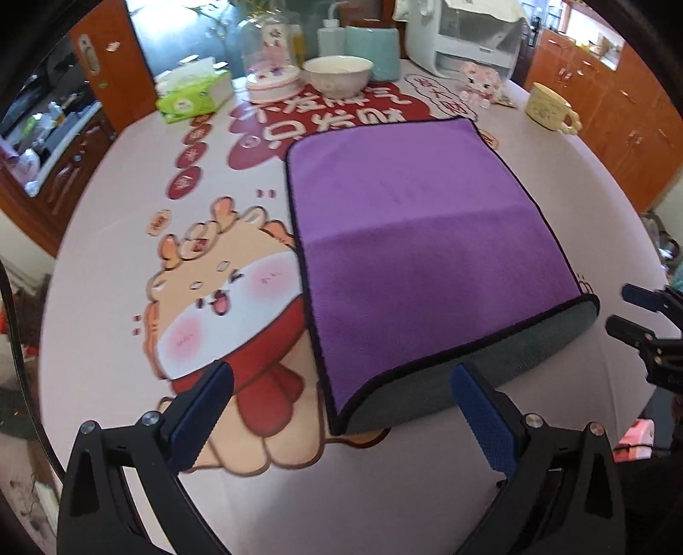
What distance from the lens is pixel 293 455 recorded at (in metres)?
0.163

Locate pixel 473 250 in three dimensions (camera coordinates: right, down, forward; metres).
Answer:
(0.126, -0.037, 0.223)

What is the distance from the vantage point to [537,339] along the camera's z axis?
0.574 feet

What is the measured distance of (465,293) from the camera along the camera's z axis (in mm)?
206

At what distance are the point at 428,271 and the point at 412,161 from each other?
14.6 cm

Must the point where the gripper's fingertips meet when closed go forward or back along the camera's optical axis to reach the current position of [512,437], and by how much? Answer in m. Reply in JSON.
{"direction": "back", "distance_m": 0.072}

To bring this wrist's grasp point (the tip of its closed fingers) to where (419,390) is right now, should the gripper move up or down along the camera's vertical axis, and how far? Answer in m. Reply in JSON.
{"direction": "down", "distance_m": 0.035}

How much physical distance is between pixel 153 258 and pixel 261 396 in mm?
195

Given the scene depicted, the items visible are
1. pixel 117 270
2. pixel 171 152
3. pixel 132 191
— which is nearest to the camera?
pixel 117 270

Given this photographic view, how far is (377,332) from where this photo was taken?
7.67 inches

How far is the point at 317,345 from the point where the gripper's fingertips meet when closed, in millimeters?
65

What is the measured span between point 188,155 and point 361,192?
0.279m

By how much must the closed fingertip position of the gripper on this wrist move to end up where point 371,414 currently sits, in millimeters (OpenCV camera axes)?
(21, 48, 29)

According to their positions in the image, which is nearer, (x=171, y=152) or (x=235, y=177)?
(x=235, y=177)

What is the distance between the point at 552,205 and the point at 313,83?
401mm

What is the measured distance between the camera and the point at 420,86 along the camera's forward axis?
38.8 centimetres

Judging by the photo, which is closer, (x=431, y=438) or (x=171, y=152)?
(x=431, y=438)

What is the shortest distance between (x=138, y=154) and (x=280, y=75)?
1.002ft

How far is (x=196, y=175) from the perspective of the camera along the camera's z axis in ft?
0.949

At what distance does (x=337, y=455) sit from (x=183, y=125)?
0.565m

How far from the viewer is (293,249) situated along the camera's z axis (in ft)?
0.764

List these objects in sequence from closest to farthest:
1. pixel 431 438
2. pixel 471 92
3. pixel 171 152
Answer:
pixel 431 438 → pixel 171 152 → pixel 471 92

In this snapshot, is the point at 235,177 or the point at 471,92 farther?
the point at 471,92

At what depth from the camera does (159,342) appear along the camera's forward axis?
199mm

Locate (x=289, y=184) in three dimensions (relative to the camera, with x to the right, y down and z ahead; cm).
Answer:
(-5.4, -11.2, 26.3)

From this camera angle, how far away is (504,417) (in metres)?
0.067

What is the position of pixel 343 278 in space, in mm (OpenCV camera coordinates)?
(3, -9, 214)
